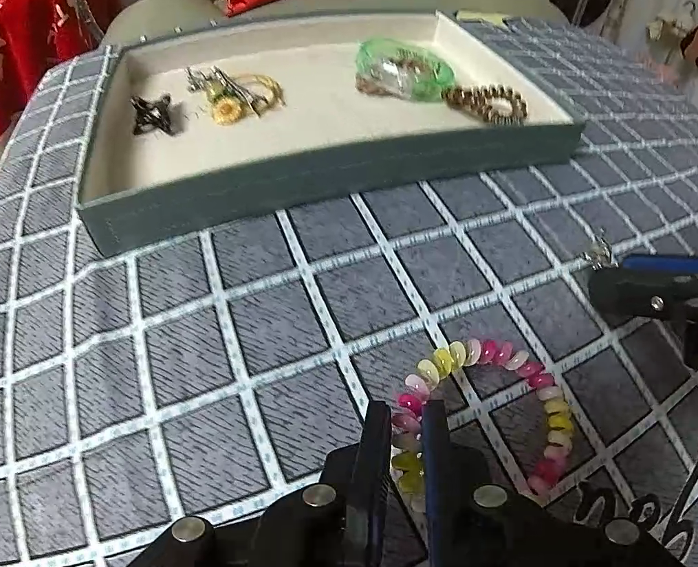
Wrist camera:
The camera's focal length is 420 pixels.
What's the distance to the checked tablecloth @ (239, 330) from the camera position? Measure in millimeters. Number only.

167

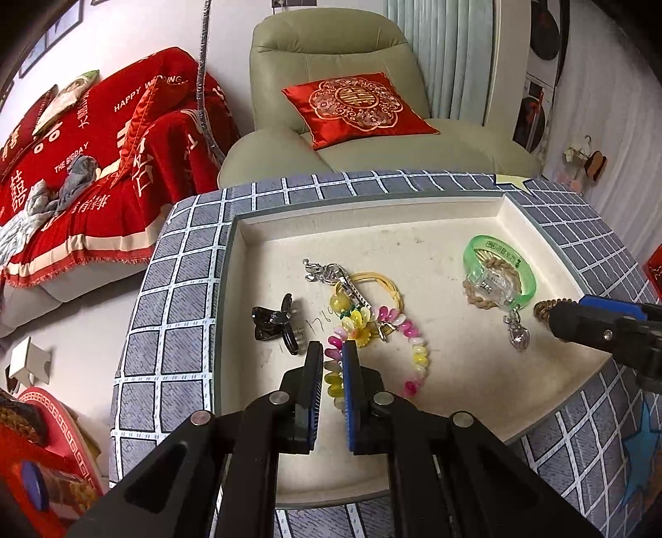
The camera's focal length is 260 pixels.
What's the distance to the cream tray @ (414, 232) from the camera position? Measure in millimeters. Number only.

232

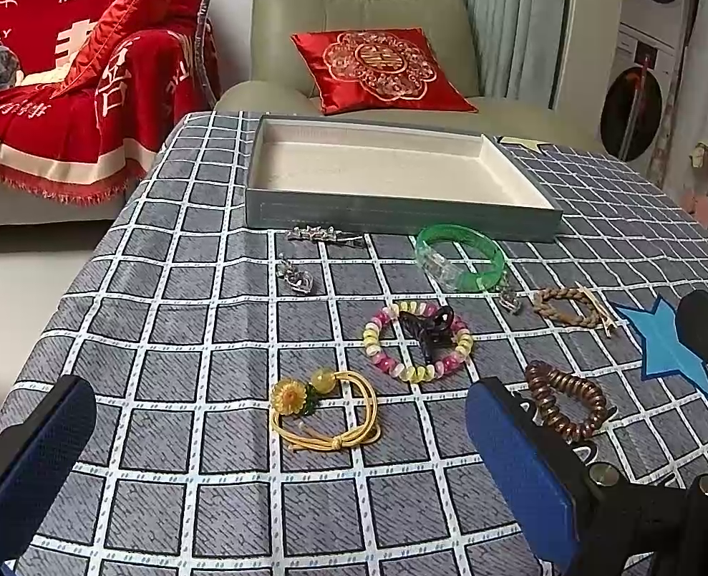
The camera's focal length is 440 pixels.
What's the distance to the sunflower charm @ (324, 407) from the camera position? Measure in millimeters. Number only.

226

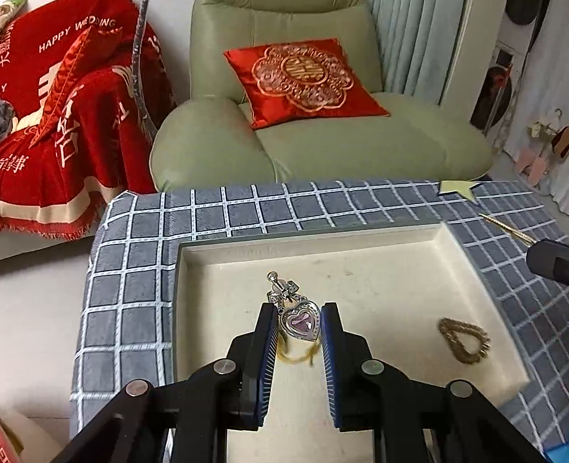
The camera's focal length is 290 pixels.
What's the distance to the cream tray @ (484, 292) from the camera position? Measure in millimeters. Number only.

238

